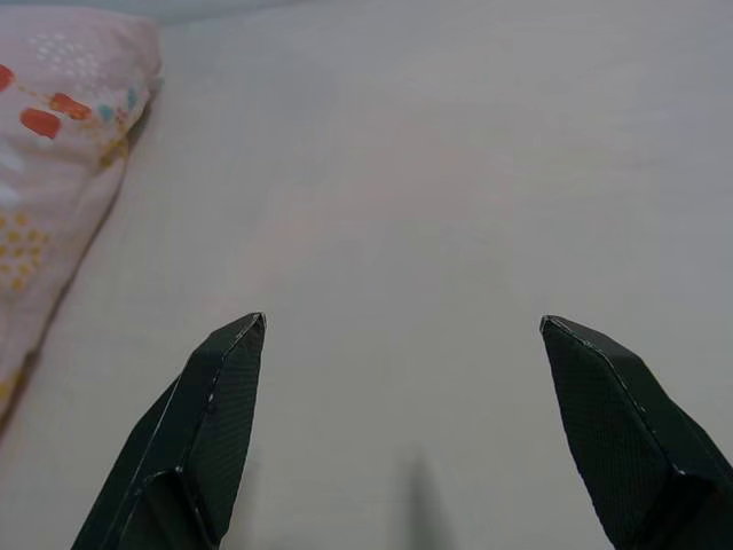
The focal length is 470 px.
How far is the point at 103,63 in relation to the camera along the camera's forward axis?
469 millimetres

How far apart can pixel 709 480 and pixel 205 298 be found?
289 mm

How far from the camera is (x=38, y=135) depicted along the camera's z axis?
1.168ft

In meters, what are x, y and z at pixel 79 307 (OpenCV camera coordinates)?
(-0.199, 0.027, 0.318)

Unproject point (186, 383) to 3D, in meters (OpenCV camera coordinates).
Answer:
(-0.030, 0.019, 0.077)

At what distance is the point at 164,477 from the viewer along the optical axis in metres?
0.06

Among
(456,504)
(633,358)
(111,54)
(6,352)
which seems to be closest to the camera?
(633,358)

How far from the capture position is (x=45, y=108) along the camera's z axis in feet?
1.24

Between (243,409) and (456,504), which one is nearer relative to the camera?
(243,409)

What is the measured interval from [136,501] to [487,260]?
0.26 meters

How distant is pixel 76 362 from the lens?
28.1 centimetres

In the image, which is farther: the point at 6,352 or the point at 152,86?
the point at 152,86

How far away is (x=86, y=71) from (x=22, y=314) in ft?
0.90

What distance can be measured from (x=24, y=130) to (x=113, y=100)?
139 millimetres

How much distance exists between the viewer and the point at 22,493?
0.734 ft

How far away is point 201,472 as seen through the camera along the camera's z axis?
70 millimetres

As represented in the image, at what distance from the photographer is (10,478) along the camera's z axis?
0.755 feet

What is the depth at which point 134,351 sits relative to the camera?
0.923ft

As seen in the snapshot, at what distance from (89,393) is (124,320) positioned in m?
0.06

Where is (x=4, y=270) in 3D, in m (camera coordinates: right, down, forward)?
(-0.231, 0.001, 0.292)

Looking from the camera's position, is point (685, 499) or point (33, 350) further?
point (33, 350)

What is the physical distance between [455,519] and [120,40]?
1.789ft

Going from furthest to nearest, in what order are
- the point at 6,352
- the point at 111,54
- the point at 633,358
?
1. the point at 111,54
2. the point at 6,352
3. the point at 633,358
